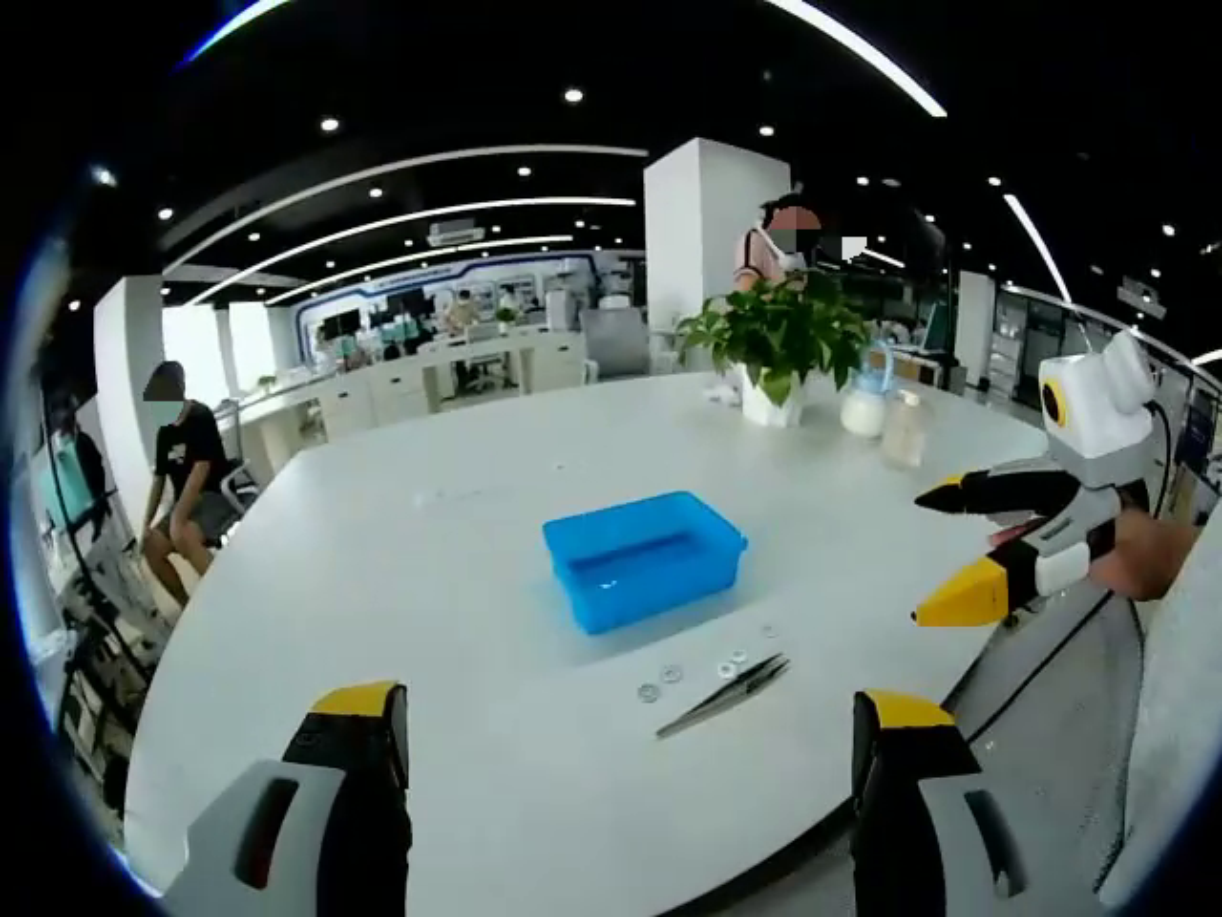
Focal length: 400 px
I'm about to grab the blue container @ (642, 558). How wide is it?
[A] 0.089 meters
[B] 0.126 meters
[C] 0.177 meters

C

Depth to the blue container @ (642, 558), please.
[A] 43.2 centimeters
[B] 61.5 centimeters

A

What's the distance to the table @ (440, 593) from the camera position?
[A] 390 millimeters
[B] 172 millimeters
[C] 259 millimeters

A

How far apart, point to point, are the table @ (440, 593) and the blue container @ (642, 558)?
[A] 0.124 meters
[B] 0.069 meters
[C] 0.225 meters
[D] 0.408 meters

C

